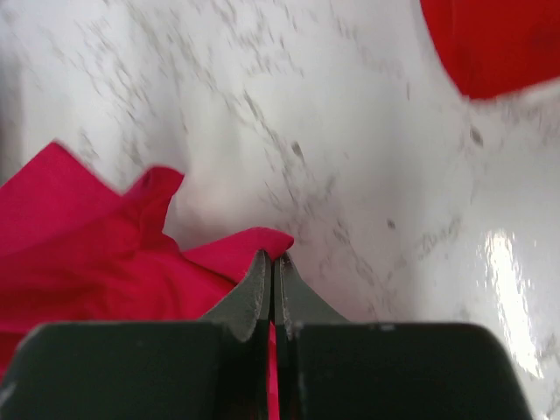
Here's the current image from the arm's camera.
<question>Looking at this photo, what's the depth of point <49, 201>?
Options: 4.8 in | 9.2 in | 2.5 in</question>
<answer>9.2 in</answer>
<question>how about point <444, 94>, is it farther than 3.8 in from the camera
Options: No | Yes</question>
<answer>Yes</answer>
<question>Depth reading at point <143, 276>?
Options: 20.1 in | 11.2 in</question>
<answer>11.2 in</answer>
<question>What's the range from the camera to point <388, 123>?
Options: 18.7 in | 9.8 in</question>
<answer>9.8 in</answer>
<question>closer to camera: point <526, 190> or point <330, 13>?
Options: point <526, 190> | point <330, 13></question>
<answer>point <526, 190></answer>
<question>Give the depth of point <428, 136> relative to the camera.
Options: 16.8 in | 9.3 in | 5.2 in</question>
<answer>9.3 in</answer>
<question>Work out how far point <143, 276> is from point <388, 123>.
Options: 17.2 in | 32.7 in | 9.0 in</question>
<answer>9.0 in</answer>
